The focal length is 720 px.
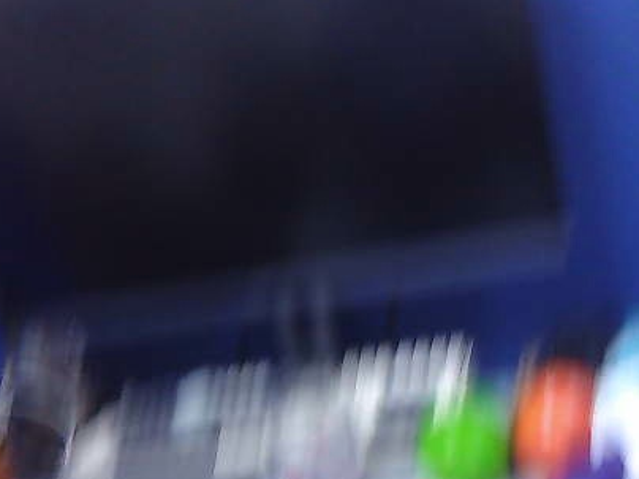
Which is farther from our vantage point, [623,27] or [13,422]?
[13,422]

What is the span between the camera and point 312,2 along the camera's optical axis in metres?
0.65

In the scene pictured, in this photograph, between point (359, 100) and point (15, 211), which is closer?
point (359, 100)

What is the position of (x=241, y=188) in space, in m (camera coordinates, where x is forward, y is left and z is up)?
(0.708, 0.075, 0.049)

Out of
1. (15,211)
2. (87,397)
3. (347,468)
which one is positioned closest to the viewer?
(347,468)

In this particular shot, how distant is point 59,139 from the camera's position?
0.76 meters

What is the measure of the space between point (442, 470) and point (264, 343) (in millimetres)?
361

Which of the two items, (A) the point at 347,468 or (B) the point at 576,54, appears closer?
(A) the point at 347,468

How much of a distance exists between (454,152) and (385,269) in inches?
5.07

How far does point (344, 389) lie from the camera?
0.79 meters

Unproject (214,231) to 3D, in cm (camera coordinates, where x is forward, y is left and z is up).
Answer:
(72.7, 10.4, 0.8)

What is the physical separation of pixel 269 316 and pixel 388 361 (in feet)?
0.51

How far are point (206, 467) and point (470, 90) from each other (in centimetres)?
44.6

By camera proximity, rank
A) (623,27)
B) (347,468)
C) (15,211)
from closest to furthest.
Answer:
(347,468), (623,27), (15,211)

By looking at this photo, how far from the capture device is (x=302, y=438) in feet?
1.98

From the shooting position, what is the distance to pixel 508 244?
63.5 cm

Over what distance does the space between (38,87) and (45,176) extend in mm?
89

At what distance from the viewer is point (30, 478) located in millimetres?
838

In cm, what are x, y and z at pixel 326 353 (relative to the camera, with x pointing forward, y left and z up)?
(81.9, -0.8, -13.0)

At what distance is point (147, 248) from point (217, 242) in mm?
78

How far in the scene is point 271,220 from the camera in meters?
0.70

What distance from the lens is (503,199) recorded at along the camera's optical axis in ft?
2.06

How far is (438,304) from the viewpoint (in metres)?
0.80
